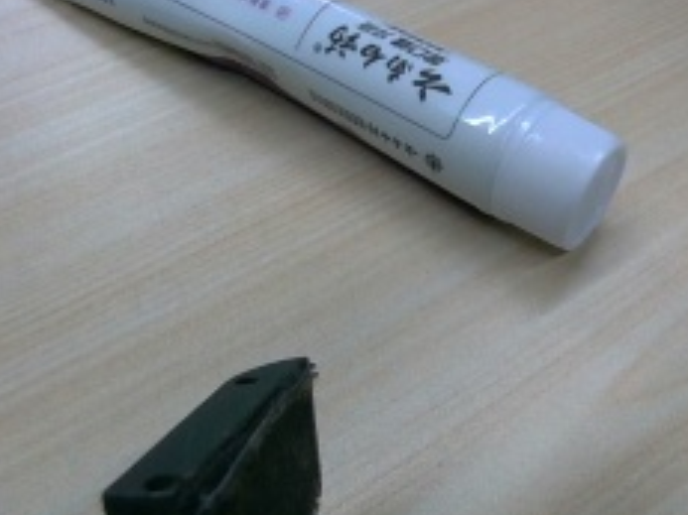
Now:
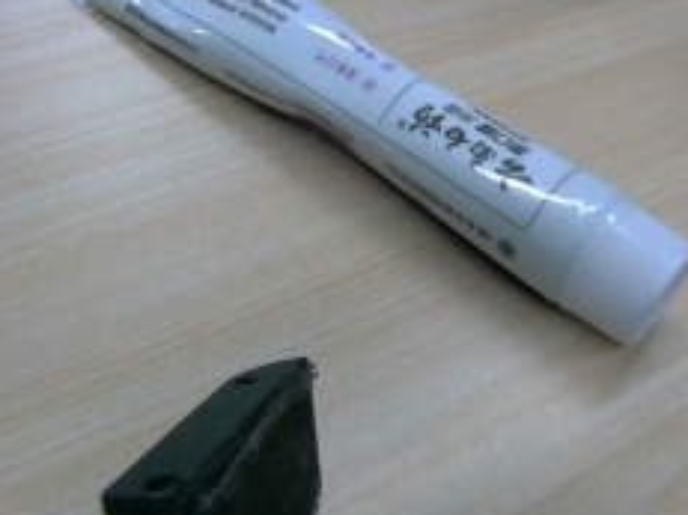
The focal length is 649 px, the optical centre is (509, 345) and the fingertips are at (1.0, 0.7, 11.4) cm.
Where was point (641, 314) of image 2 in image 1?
[572, 212]
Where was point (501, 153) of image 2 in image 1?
[418, 65]
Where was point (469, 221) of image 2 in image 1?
[394, 140]
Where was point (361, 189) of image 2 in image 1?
[290, 125]
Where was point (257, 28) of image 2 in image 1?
out of view
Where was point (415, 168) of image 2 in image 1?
[336, 91]
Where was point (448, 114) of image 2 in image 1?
[362, 32]
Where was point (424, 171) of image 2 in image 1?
[345, 93]
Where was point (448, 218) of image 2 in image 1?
[374, 140]
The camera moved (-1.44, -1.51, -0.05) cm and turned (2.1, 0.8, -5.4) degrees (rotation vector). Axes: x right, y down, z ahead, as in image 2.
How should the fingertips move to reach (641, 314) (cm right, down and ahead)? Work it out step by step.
Match in image 1: (572, 212)
Lens distortion: small
Corrected for the turn = (572, 212) rotated by (-2.1, -0.8, 5.4) degrees = (574, 243)
Disparity in y = 243 - 314 = -71 px
Pixels from centre = 243 - 345 = -102 px
Depth = (focal length * move down - pixels from centre * move ahead) / disparity = (649 * (-1.51) - (-102) * (-0.05)) / (-71) = (-979.99 - 5.1) / (-71) = -985.09 / (-71) = 13.9 cm
Right of the camera = (x - centre x) * depth / focal length = (641 - 509) * 13.9 / 649 = 2.8 cm
Down from the camera = (y - centre y) * depth / focal length = (314 - 345) * 13.9 / 649 = -0.7 cm
Offset = (right, down, depth) - fingertips = (2.8, -0.7, 13.9) - (1.0, 0.7, 11.4) = (1.8, -1.4, 2.5) cm
Between the fingers? no
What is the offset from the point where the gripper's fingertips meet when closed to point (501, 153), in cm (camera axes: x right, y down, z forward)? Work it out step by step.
Match in image 1: (418, 65)
Lens distortion: small
Corrected for the turn = (418, 65) rotated by (-2.1, -0.8, 5.4) degrees = (436, 85)
Disparity in y = 85 - 153 = -68 px
Pixels from centre = 85 - 345 = -260 px
Depth = (focal length * move down - pixels from centre * move ahead) / disparity = (649 * (-1.51) - (-260) * (-0.05)) / (-68) = (-979.99 - 13) / (-68) = -992.99 / (-68) = 14.6 cm
Right of the camera = (x - centre x) * depth / focal length = (501 - 509) * 14.6 / 649 = -0.2 cm
Down from the camera = (y - centre y) * depth / focal length = (153 - 345) * 14.6 / 649 = -4.3 cm
Offset = (right, down, depth) - fingertips = (-0.2, -4.3, 14.6) - (1.0, 0.7, 11.4) = (-1.2, -5.0, 3.2) cm
Between the fingers? no
